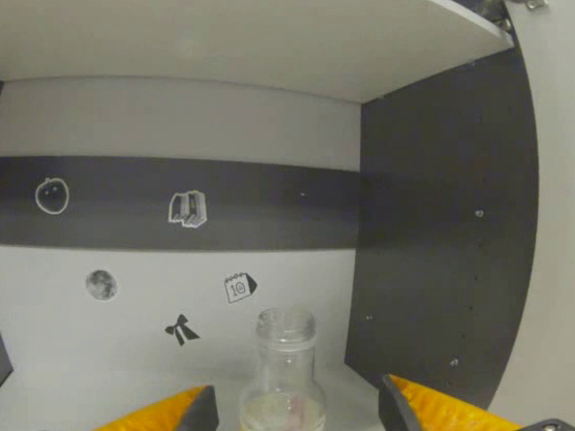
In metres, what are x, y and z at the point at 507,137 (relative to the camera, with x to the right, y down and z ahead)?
(0.188, -0.076, 0.231)

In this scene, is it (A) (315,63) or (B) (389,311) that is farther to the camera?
(B) (389,311)

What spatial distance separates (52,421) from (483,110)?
1.944ft

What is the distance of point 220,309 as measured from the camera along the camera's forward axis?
1.341ft

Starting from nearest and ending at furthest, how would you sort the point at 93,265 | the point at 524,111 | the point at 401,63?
the point at 524,111
the point at 401,63
the point at 93,265

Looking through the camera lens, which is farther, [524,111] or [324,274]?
[324,274]

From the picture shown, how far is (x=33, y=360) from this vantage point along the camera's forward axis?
31.4 cm

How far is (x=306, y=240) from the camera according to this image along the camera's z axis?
445mm

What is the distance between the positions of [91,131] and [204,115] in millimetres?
146

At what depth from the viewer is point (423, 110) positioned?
33.5 cm

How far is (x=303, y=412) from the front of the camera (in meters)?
0.184

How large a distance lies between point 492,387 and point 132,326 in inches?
16.28

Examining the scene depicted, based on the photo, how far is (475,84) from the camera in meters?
0.259

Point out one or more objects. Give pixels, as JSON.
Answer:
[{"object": "glass bottle", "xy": [281, 405]}]

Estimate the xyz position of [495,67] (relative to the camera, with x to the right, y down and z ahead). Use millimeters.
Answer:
(191, -156, 231)

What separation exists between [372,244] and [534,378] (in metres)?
0.287

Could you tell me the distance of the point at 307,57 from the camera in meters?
0.311

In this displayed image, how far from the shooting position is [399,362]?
0.356 meters
